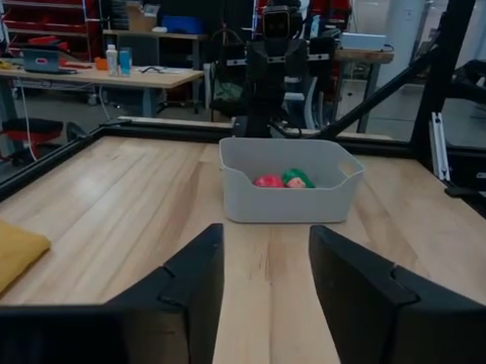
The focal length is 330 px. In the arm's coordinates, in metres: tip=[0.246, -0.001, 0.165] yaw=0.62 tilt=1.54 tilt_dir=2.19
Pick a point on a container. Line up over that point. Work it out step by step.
Container: at (288, 199)
Going straight down, the gripper lands: below the picture
Offset right in the picture ≈ 0.066 m
Offset up in the picture ≈ 0.309 m
Picture right, in the arm's axes = (cos(yaw), sin(yaw)) = (cos(0.62), sin(0.62)) = (0.814, 0.581)
Picture up, in the arm's axes = (-sin(yaw), cos(yaw)) = (-0.581, 0.814)
Move = offset right * picture right + offset up * picture up = 0.066 * (0.814, 0.581) + 0.309 * (-0.581, 0.814) = (-0.126, 0.290) m
Target = tip + move = (0.246, -0.001) + (-0.126, 0.290) = (0.120, 0.289) m
Distance to move = sqrt((-0.126)^2 + 0.290^2) = 0.316 m
Lined up before the move (within 0.02 m)? 0.316 >= 0.02, so no
